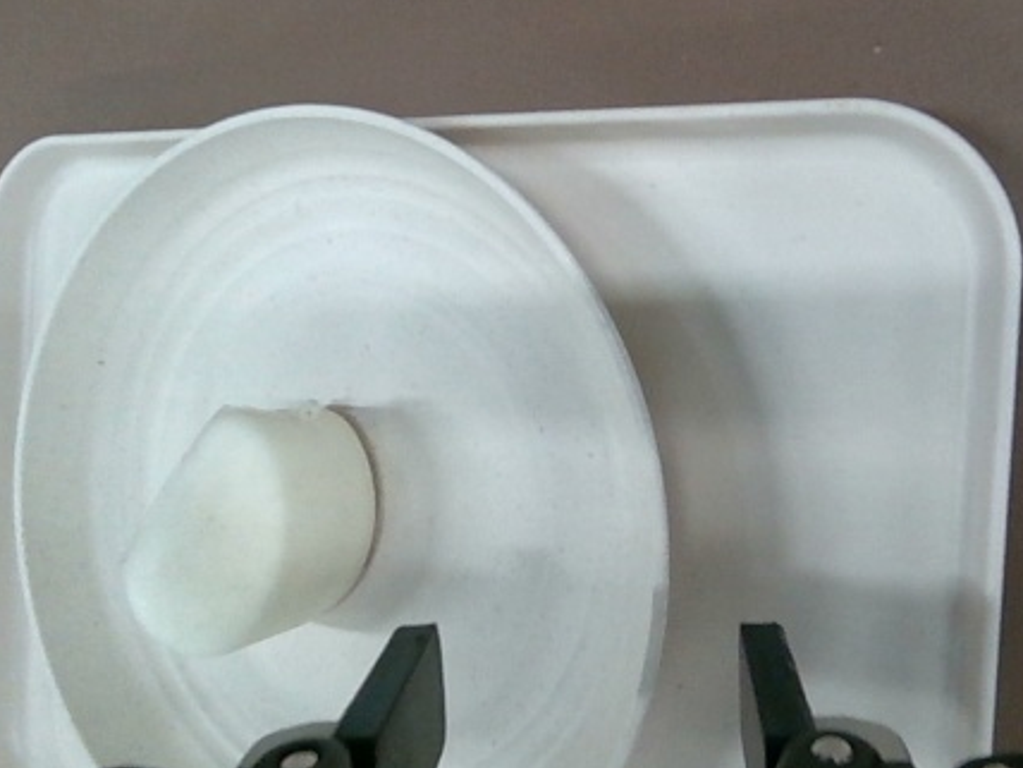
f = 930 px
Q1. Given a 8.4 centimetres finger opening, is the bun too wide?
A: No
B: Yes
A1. A

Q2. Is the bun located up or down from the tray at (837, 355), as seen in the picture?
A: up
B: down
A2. B

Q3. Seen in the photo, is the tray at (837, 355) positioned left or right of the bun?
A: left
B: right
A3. B

